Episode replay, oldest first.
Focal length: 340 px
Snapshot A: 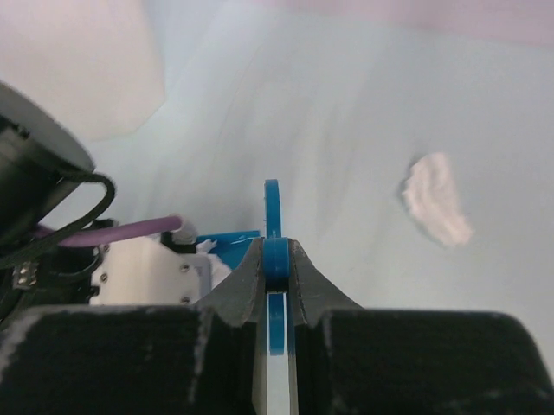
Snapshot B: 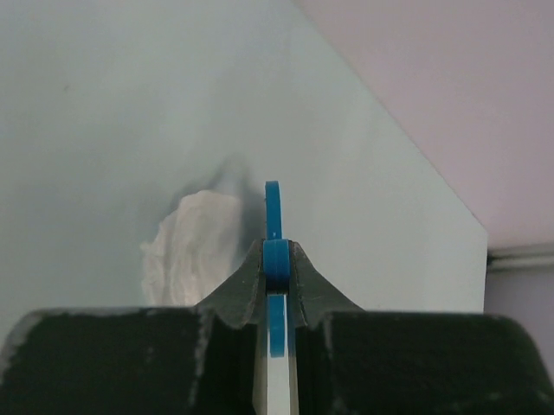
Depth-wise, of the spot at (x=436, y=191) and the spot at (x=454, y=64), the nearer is the spot at (x=454, y=64).
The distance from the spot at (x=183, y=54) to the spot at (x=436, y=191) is 0.357 m.
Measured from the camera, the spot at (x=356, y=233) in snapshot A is 0.371 m away.
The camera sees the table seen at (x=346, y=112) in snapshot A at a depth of 0.444 m.
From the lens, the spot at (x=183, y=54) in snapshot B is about 0.254 m away.
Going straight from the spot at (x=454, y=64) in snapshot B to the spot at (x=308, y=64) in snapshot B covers 0.146 m.
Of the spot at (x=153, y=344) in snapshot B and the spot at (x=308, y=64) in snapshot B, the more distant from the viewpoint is the spot at (x=308, y=64) in snapshot B.
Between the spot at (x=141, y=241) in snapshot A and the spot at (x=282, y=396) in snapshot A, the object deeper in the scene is the spot at (x=282, y=396) in snapshot A.
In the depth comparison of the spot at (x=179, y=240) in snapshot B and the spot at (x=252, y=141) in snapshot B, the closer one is the spot at (x=179, y=240) in snapshot B.
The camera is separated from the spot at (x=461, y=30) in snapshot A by 0.485 m.
